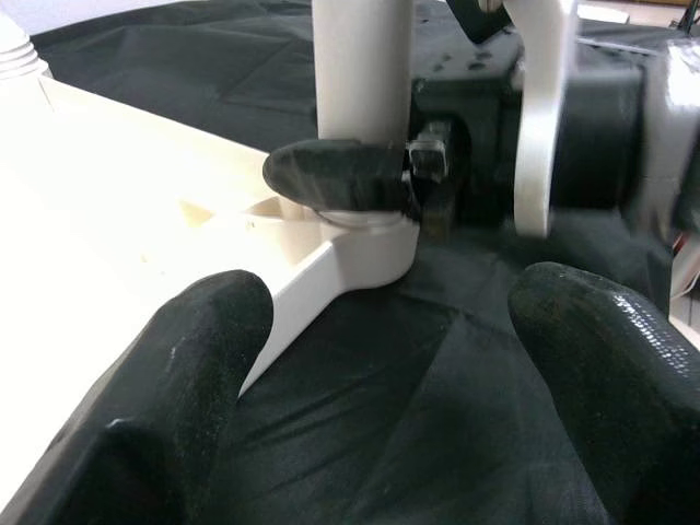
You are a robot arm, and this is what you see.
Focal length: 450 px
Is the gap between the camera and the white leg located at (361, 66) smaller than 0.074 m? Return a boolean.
False
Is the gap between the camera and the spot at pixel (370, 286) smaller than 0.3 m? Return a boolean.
True
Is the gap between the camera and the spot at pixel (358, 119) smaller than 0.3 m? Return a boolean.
True
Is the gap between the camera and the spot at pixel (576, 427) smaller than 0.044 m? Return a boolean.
False
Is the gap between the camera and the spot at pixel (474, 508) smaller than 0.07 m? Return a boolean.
False
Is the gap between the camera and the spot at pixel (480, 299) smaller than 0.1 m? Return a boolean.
False
